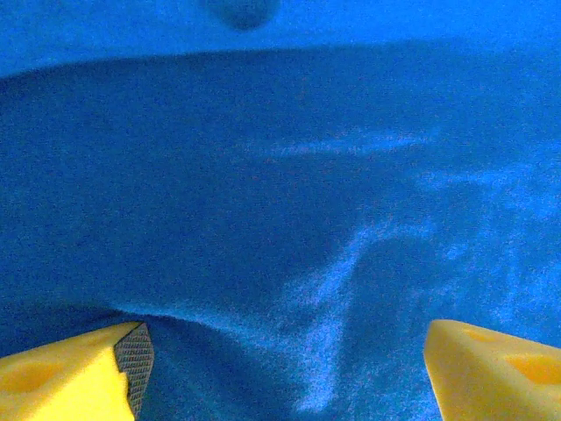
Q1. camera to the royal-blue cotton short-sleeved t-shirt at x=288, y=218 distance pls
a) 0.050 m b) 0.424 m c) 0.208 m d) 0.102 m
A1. d

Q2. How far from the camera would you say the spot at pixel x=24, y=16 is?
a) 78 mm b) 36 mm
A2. a

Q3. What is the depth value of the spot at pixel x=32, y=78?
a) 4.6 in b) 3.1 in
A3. b

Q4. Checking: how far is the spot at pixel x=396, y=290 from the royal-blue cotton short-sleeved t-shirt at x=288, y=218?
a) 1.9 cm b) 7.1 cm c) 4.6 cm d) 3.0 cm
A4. c

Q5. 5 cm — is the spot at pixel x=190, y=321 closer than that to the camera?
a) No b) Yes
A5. a

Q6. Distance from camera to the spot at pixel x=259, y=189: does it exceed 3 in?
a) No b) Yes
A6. b

